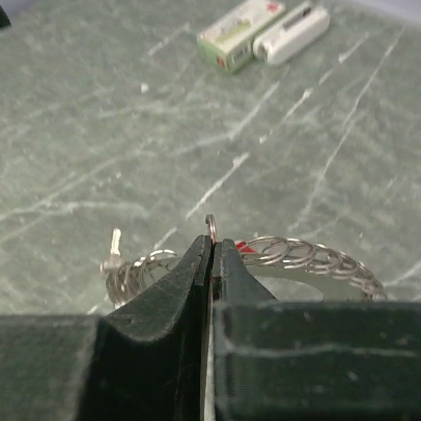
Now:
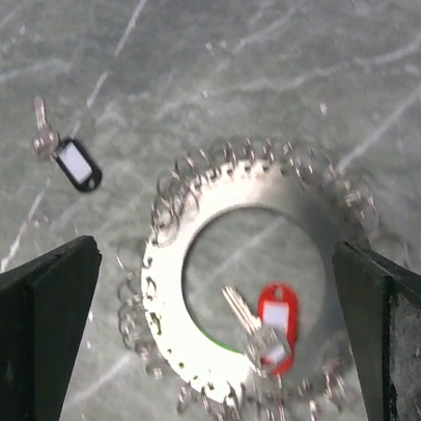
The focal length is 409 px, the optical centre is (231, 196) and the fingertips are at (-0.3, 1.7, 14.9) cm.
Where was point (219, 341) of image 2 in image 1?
out of view
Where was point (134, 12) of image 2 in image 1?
[206, 193]
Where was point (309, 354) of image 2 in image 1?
out of view
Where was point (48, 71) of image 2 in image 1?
[130, 211]
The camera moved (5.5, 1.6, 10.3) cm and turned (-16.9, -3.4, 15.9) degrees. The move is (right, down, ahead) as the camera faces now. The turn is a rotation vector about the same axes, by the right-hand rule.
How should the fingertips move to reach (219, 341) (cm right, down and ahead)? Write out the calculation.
Match in image 1: out of view, so can't triangulate
Estimated depth ≈ 23.8 cm
Right of the camera = (x - centre x) * depth / focal length = (219 - 231) * 23.8 / 409 = -0.7 cm
Down from the camera = (y - centre y) * depth / focal length = (341 - 196) * 23.8 / 409 = 8.4 cm
Offset = (right, down, depth) - fingertips = (-0.7, 8.4, 23.8) - (-0.3, 1.7, 14.9) = (-0.4, 6.7, 8.9) cm
Between the fingers? no
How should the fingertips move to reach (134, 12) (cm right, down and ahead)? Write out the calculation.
Match in image 1: (206, 193)
Lens distortion: small
Without the rotation = (206, 193) rotated by (16.9, 3.4, -15.9) degrees = (212, 74)
Shift in x = 212 - 134 = 78 px
Pixels from centre = 212 - 231 = -19 px
Depth = (focal length * move right - pixels from centre * move ahead) / shift = (409 * 5.5 - (-19) * 10.3) / 78 = (2249.5 - (-195.7)) / 78 = 2445.2 / 78 = 31.3 cm
Right of the camera ≈ -7.6 cm
Down from the camera ≈ -14.2 cm
Offset = (right, down, depth) - fingertips = (-7.6, -14.2, 31.3) - (-0.3, 1.7, 14.9) = (-7.3, -15.9, 16.4) cm
Between the fingers? no
